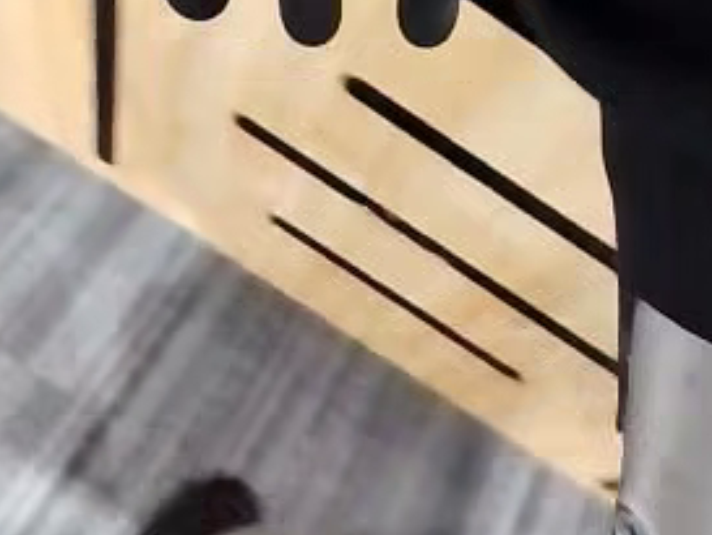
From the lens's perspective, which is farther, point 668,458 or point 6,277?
point 6,277

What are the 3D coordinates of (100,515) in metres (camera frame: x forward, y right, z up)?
(0.647, -0.202, -0.196)

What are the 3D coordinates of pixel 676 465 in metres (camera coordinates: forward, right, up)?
(0.099, 0.040, -0.025)

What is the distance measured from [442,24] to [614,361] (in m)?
0.389

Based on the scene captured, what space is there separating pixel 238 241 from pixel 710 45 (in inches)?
22.18

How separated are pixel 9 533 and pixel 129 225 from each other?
265mm

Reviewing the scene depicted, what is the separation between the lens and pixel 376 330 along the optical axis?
2.054 feet

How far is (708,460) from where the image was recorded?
0.095 metres

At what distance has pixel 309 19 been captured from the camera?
18.0 cm

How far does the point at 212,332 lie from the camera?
2.340ft

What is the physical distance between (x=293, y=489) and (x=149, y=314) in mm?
197

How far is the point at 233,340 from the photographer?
717mm

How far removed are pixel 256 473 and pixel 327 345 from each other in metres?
0.129

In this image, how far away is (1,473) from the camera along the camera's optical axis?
0.638 metres

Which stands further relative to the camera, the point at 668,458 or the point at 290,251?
the point at 290,251

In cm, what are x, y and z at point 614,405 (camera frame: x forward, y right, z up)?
(57.0, 18.8, -10.0)

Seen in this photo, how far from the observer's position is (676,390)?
92 millimetres

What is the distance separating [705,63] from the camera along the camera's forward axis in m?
0.064

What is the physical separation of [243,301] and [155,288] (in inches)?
3.11

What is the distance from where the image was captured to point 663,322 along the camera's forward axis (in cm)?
8.8
